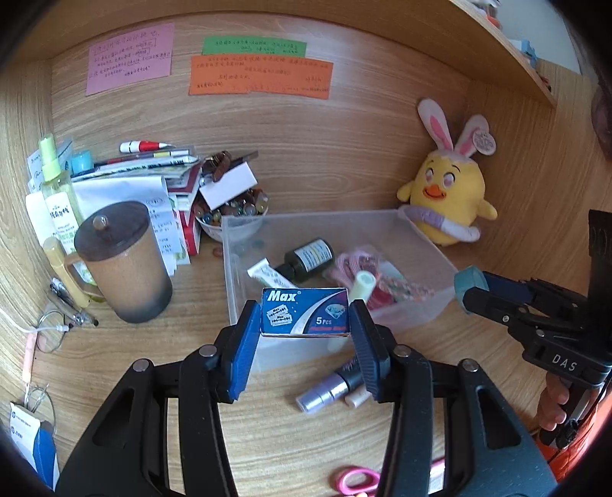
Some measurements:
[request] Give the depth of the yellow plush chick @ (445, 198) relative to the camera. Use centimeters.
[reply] Maybe 34.2 cm.
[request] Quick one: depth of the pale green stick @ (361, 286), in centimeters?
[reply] I'd say 16.3 cm.
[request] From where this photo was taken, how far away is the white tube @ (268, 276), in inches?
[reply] 8.4 in or so.
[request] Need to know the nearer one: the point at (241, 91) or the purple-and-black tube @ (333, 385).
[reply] The nearer one is the purple-and-black tube @ (333, 385).
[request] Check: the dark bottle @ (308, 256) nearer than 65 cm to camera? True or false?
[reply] true
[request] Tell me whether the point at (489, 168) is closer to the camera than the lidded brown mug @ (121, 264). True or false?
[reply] false
